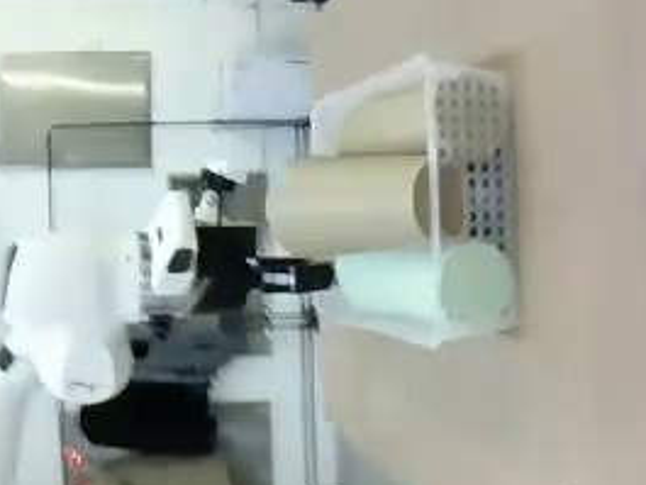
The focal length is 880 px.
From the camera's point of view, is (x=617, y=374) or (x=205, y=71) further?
(x=205, y=71)

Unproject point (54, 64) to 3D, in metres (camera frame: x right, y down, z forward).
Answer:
(-1.290, -0.865, 4.097)

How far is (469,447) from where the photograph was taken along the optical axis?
752 mm

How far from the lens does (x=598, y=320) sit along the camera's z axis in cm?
54.5

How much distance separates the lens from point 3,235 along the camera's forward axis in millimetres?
4027

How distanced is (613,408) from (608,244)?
102 mm

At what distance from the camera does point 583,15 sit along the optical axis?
1.783 feet

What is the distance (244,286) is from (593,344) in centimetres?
36.7

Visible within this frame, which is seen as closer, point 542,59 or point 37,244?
point 542,59

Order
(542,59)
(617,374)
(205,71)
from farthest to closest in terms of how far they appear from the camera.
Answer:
(205,71) > (542,59) > (617,374)

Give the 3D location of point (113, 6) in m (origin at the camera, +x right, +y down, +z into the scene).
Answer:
(-1.022, -1.165, 4.171)

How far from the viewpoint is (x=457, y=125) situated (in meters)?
0.62

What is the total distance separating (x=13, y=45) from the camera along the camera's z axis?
4045 mm

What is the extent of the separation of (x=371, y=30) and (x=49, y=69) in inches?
135.64

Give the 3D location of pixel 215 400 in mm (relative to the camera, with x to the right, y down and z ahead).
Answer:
(-531, 788, 4338)

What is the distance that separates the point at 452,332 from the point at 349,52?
53.1cm

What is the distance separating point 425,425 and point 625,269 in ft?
1.31

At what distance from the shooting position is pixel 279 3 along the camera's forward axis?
14.339ft

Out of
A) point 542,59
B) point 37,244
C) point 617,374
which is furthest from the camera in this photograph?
point 37,244

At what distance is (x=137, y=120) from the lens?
13.779ft

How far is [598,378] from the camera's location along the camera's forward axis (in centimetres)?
54.7

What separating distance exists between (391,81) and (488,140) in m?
0.10

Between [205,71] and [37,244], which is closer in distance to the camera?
[37,244]
